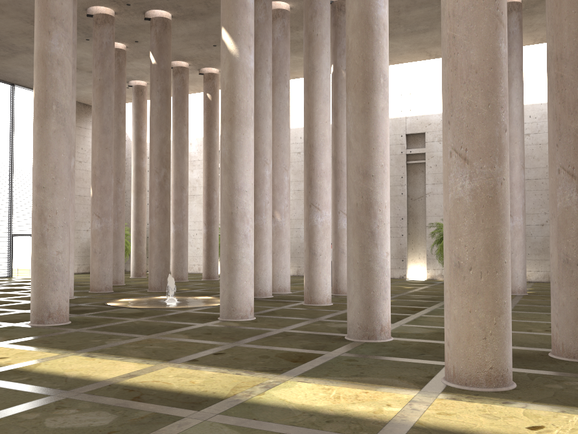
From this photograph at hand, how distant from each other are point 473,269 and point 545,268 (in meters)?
21.7

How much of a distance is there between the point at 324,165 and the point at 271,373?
32.0 ft

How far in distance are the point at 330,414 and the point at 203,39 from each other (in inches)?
844

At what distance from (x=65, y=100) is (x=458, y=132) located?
9042 mm

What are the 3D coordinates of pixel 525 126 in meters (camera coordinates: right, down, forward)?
(10.97, -4.21, 27.02)

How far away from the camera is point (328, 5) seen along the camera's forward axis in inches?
668

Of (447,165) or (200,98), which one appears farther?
(200,98)

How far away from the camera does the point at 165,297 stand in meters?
17.5

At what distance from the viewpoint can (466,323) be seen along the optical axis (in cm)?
695

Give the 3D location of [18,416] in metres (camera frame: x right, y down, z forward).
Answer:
(-2.73, 2.01, 5.72)

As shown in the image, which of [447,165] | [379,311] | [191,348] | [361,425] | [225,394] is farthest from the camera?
[379,311]

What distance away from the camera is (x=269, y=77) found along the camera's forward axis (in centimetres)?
1932

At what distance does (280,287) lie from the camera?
2045 cm

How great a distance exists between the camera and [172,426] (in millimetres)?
5415

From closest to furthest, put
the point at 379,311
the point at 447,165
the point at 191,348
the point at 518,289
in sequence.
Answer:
the point at 447,165, the point at 191,348, the point at 379,311, the point at 518,289

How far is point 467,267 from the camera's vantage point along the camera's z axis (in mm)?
6970

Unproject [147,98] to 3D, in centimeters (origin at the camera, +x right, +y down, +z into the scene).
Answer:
(-848, -710, 3433)

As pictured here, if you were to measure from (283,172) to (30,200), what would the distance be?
18011 millimetres

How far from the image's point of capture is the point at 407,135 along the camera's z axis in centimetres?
2960

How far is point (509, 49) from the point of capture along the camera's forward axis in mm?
20491

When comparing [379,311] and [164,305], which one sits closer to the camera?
[379,311]

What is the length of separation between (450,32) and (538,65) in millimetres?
22306

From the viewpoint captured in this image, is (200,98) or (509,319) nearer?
(509,319)
